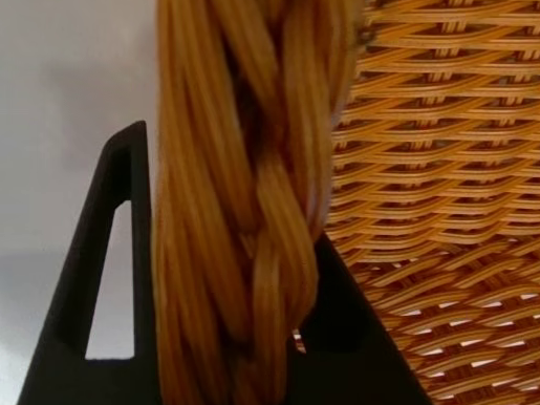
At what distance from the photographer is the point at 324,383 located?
7.9 cm

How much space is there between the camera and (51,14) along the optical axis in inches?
5.21

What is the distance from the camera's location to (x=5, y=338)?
0.180m

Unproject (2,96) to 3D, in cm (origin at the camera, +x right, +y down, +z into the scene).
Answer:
(-5.8, -2.3, 13.8)

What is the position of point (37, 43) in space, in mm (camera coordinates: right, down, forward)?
(-49, -33, 134)

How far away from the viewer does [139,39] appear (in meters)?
0.144

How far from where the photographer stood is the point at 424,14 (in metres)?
0.149

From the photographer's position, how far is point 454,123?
16.7 cm

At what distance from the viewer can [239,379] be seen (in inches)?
2.93

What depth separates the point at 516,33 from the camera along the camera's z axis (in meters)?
0.158

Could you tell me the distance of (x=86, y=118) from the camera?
0.493 ft

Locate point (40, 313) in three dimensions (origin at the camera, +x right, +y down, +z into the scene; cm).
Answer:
(-6.3, 3.1, 17.9)
